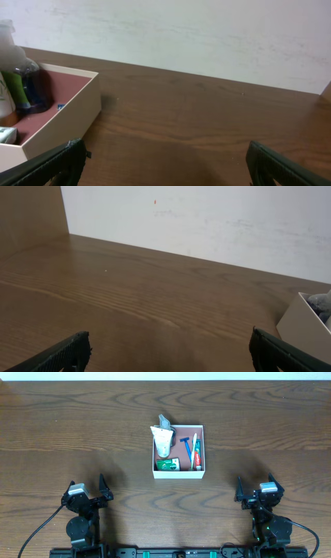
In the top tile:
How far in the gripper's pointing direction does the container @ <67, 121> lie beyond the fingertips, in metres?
0.138 metres
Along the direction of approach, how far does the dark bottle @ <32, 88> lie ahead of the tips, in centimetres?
21.5 centimetres
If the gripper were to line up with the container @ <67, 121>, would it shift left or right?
left
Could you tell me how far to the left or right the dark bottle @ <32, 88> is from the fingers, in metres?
left: 0.251 metres
